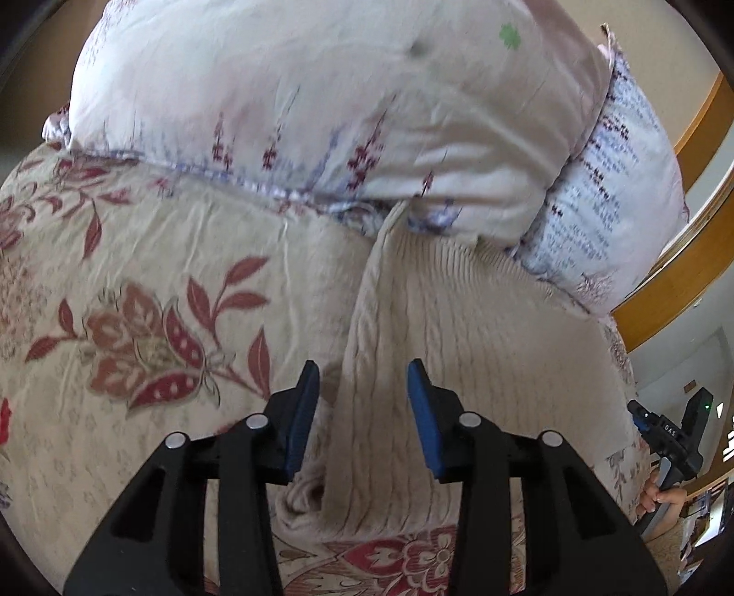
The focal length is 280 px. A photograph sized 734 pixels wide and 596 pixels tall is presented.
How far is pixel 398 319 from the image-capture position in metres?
0.17

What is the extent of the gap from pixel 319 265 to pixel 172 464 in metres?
0.13

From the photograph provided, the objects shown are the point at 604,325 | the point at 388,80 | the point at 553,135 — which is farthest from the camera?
the point at 604,325

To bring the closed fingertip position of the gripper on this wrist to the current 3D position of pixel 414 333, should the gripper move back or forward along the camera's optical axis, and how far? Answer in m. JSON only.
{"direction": "forward", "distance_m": 0.037}

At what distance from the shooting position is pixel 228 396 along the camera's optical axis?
12.0 centimetres

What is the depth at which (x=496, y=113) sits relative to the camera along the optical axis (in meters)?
0.16

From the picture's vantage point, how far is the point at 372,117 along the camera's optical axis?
15.5 cm

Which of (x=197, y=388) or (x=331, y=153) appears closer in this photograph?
(x=197, y=388)

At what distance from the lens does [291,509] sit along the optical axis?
0.10m

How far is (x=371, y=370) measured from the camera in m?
0.14

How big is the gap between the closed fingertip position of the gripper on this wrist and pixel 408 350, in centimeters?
3.8

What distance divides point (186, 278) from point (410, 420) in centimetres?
14.9

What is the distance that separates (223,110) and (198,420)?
7.05 inches

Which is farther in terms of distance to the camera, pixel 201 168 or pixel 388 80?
pixel 201 168

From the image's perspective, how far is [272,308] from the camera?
0.527 feet

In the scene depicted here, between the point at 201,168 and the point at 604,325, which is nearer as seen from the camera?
the point at 201,168

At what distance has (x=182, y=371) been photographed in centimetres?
11.6

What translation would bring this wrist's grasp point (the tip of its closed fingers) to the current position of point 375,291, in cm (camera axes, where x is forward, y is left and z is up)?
(3.2, -0.6, 3.9)

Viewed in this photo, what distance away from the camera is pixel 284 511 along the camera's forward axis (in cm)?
9.5

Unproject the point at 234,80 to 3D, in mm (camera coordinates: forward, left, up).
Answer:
(119, 79, 133)

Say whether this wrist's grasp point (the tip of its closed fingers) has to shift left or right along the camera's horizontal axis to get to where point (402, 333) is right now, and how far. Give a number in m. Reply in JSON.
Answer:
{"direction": "right", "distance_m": 0.022}

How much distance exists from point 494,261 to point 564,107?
191mm

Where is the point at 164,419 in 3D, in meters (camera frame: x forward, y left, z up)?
(0.098, 0.093, -0.056)

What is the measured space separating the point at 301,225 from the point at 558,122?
10.35 inches

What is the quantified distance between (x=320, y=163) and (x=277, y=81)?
0.224ft

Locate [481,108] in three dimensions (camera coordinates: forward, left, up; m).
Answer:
(0.158, -0.084, 0.139)

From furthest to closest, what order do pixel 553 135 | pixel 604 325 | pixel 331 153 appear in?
pixel 604 325 → pixel 553 135 → pixel 331 153
